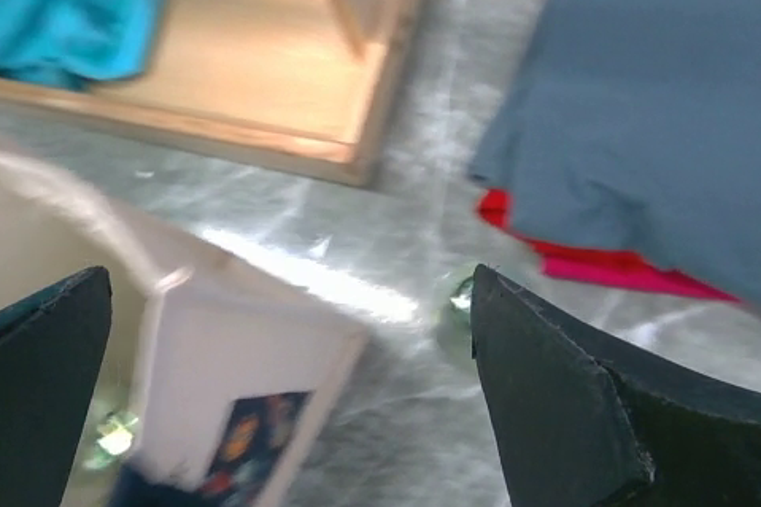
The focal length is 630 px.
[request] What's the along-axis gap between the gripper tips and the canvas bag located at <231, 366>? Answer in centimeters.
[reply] 4.7 cm
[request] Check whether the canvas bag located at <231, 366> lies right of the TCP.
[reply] no
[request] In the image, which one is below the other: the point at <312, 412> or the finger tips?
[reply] the point at <312, 412>
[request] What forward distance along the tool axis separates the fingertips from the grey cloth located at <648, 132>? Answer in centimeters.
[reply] 19.9 cm
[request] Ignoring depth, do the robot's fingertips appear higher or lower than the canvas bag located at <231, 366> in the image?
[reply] higher
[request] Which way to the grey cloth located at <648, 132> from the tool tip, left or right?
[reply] right
